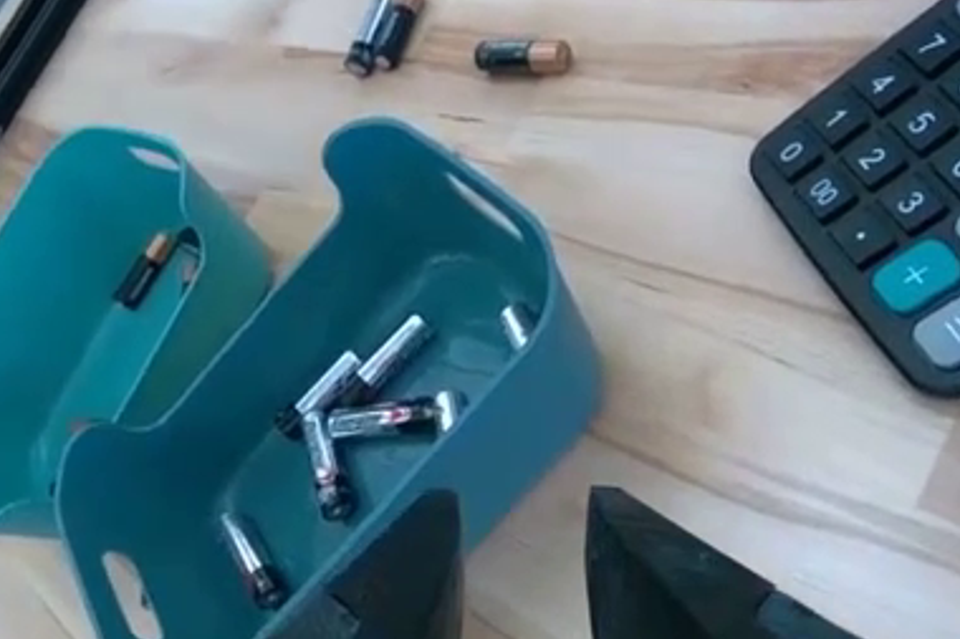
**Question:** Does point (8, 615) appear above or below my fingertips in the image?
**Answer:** below

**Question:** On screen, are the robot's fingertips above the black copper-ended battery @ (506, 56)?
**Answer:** no

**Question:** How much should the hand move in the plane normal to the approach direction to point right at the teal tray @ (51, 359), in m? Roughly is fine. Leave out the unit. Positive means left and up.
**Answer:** +0.23, -0.09

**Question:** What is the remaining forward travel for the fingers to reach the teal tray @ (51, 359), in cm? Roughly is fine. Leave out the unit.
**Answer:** 35

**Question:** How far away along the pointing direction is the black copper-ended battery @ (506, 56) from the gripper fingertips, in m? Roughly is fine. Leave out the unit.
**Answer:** 0.32

